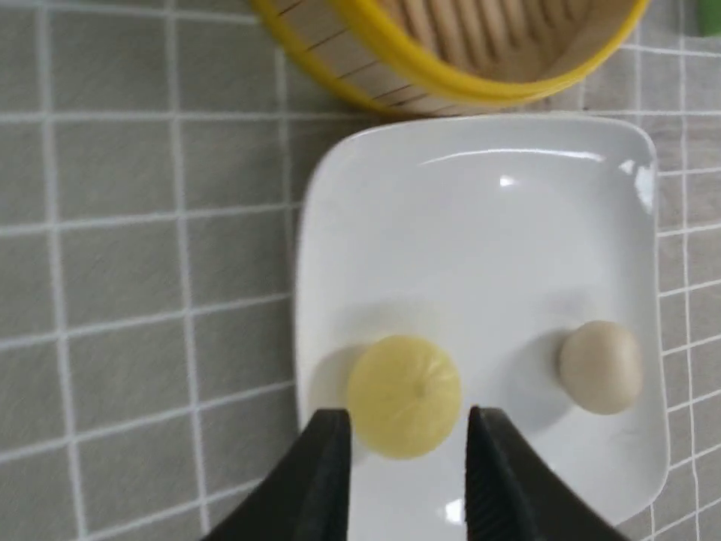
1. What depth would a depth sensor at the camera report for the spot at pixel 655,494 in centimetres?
40.1 cm.
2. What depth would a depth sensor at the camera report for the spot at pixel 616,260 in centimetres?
40.3 cm.
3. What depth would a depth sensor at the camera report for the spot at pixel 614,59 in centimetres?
43.0 cm.
